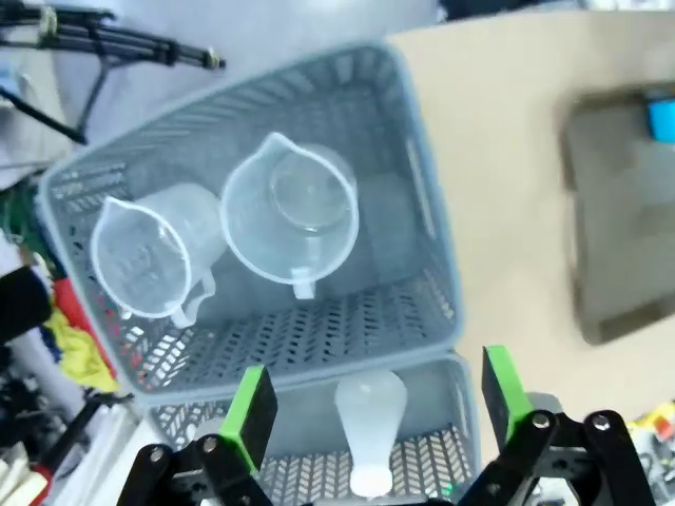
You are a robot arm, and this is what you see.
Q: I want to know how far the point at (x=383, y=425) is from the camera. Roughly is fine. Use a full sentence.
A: Along the camera's viewing axis, the point at (x=383, y=425) is 364 millimetres out.
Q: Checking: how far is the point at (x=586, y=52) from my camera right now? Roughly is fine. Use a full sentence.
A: The point at (x=586, y=52) is at a depth of 297 millimetres.
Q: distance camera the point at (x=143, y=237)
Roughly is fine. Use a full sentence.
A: Seen from the camera, the point at (x=143, y=237) lies at a depth of 336 millimetres.
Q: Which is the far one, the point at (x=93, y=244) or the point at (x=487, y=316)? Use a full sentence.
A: Between the point at (x=487, y=316) and the point at (x=93, y=244), the one that lies farther from the camera is the point at (x=487, y=316).
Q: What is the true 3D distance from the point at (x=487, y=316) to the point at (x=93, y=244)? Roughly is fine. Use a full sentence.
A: A string stretched from the point at (x=487, y=316) to the point at (x=93, y=244) would measure 400 millimetres.
